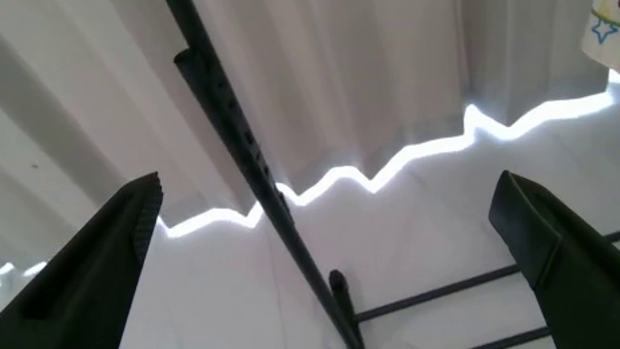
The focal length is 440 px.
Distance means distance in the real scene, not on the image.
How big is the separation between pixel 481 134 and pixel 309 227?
0.509 metres

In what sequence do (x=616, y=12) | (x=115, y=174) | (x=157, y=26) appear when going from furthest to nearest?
(x=115, y=174) → (x=157, y=26) → (x=616, y=12)

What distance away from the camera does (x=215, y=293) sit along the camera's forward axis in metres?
1.057

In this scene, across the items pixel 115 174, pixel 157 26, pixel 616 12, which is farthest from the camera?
pixel 115 174

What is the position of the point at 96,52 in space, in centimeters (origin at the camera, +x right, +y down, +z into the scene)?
(-41.8, -23.7, 83.7)

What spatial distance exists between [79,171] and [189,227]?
1.052ft

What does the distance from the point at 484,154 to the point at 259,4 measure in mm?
663

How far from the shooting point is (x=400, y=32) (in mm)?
941

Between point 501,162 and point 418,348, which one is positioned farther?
point 501,162

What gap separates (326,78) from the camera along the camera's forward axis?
985 mm

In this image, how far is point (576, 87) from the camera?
3.570 feet

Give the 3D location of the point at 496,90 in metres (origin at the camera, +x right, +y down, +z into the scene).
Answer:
(0.447, -0.201, 1.070)

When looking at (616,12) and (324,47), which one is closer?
(616,12)

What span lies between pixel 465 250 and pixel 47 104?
3.146 ft

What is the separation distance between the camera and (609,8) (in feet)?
1.454

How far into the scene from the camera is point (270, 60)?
3.090ft

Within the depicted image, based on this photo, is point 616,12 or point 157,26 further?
point 157,26

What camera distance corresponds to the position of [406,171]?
45.00 inches

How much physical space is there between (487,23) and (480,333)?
0.648 metres

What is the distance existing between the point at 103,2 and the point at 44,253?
748 mm

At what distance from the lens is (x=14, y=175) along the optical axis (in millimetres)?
974

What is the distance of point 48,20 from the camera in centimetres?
78.1

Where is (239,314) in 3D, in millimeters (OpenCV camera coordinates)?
(-168, 335, 1003)
